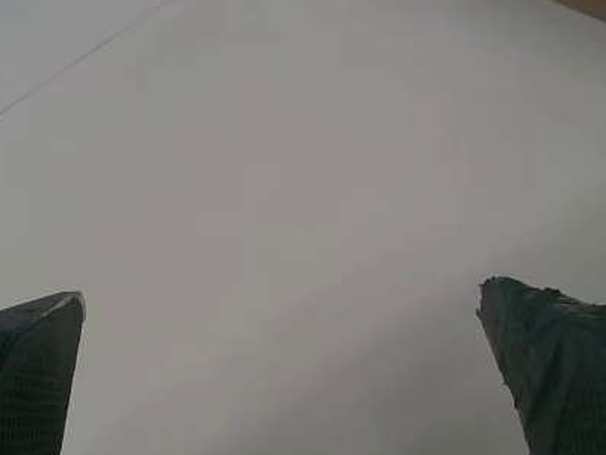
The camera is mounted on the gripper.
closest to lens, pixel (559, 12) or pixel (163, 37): Pixel (559, 12)
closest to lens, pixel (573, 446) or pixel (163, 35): Pixel (573, 446)
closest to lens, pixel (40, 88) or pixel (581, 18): Pixel (581, 18)
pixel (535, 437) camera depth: 0.086 metres
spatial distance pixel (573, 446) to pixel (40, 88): 0.263 metres
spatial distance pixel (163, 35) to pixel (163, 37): 0.001 metres
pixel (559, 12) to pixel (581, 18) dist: 0.007 metres
